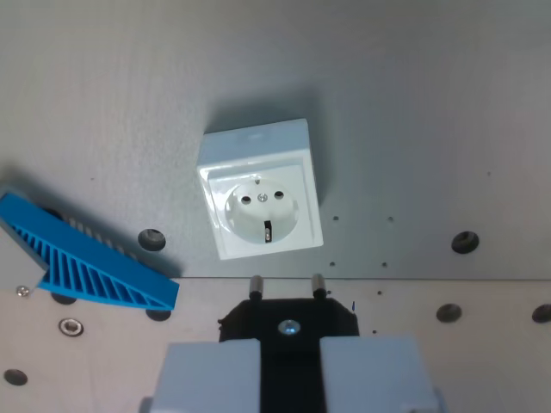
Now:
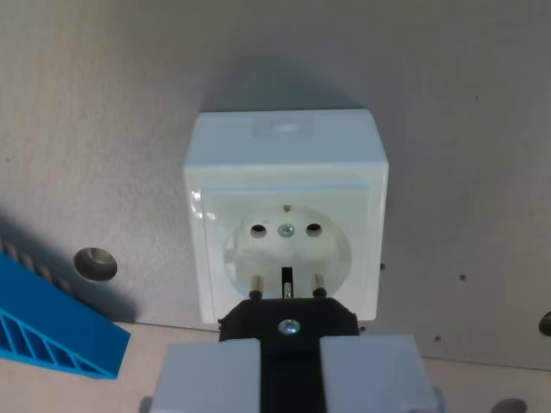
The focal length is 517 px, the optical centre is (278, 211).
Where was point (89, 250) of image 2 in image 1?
[146, 231]
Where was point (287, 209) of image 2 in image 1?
[257, 182]
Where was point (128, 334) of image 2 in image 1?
[178, 284]
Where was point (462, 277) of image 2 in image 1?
[390, 218]
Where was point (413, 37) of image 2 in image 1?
[323, 73]
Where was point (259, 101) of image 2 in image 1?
[238, 122]
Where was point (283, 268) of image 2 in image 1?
[265, 222]
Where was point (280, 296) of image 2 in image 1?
[264, 239]
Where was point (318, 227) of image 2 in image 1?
[281, 193]
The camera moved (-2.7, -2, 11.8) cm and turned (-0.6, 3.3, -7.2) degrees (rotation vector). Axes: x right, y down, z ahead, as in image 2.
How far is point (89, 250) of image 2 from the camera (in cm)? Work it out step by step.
Match in image 1: (146, 231)
Lens distortion: small
Corrected for the turn = (146, 231) rotated by (0.6, -3.3, 7.2) degrees = (113, 207)
Shift in y = 207 - 250 = -43 px
Pixels from centre = 207 - 211 = -4 px
Depth = (focal length · move down - pixels from centre · move ahead) / shift = (517 · (-2) - (-4) · 11.8) / (-43) = (-1034 - (-47.2)) / (-43) = -986.8 / (-43) = 22.9 cm
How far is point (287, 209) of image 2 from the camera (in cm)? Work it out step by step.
Match in image 1: (257, 182)
Lens distortion: small
Corrected for the turn = (257, 182) rotated by (0.6, -3.3, 7.2) degrees = (231, 172)
Shift in x = 231 - 287 = -56 px
Pixels from centre = 231 - 278 = -47 px
Depth = (focal length · move right - pixels from centre · move ahead) / shift = (517 · (-2.7) - (-47) · 11.8) / (-56) = (-1395.9 - (-554.6)) / (-56) = -841.3 / (-56) = 15.0 cm
